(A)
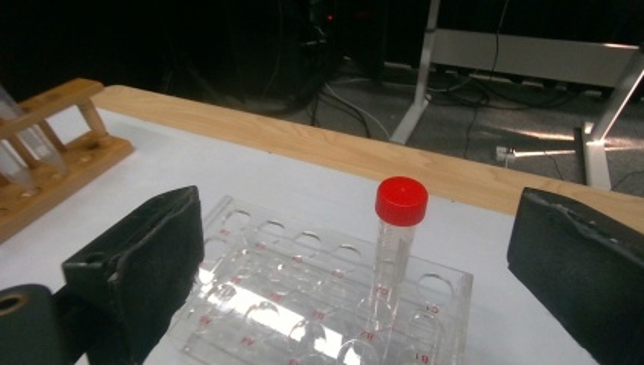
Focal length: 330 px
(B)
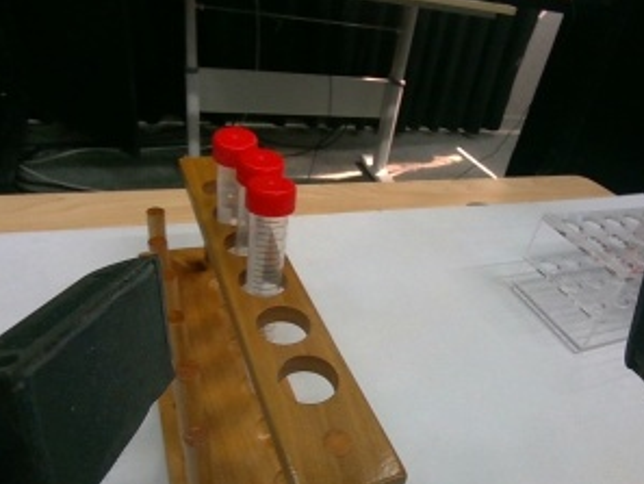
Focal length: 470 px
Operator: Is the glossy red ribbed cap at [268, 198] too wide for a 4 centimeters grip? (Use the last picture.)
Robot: no
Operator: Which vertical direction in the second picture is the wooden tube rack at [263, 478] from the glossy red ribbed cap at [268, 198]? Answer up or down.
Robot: down
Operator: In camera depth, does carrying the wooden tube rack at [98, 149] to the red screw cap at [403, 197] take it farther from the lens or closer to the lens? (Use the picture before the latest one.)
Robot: closer
